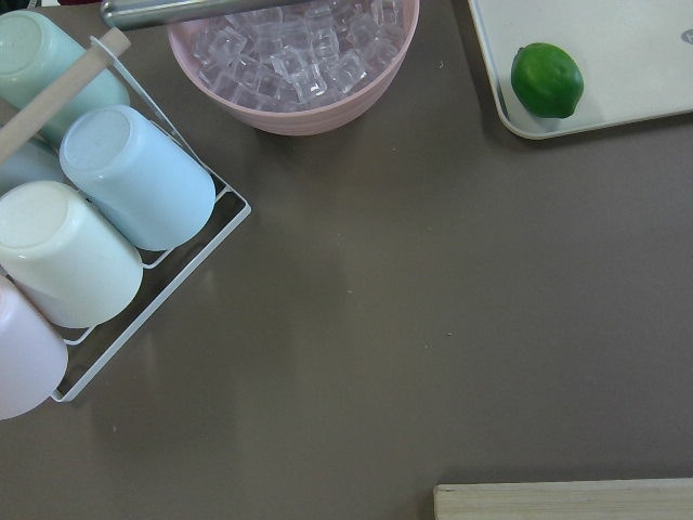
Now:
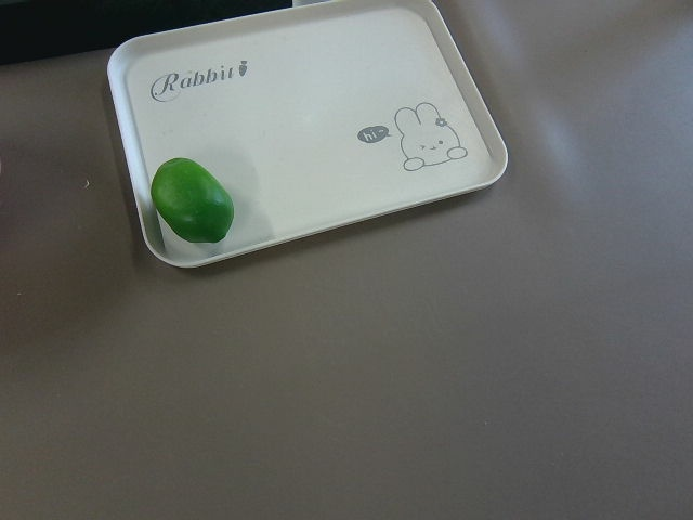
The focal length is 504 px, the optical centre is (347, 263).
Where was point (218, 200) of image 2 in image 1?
[577, 79]
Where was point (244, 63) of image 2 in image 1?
out of view
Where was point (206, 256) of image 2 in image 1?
[545, 131]
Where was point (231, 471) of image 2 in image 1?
[567, 303]
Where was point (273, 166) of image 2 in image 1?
[602, 59]
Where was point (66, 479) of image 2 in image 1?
[438, 289]
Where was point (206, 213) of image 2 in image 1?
[564, 91]
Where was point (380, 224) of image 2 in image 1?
out of view
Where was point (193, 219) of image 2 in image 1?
[553, 95]
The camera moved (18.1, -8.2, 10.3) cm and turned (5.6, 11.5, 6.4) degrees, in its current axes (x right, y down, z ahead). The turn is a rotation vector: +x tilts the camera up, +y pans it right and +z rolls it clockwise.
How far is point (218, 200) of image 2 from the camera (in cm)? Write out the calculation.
In image 1: (577, 79)
Lens distortion: small
Corrected for the turn = (577, 79) rotated by (-5.6, -11.5, -6.4) degrees = (442, 126)
Shift in x = 442 − 218 = 224 px
Pixels from centre = 442 − 347 = 95 px
Depth = (focal length × move right − pixels from centre × move ahead) / shift = (504 × 18.1 − 95 × 10.3) / 224 = (9122.4 − 978.5) / 224 = 8143.9 / 224 = 36.4 cm
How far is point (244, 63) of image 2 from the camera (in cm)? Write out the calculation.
In image 1: out of view, so can't triangulate
Depth by eye ≈ 45.5 cm
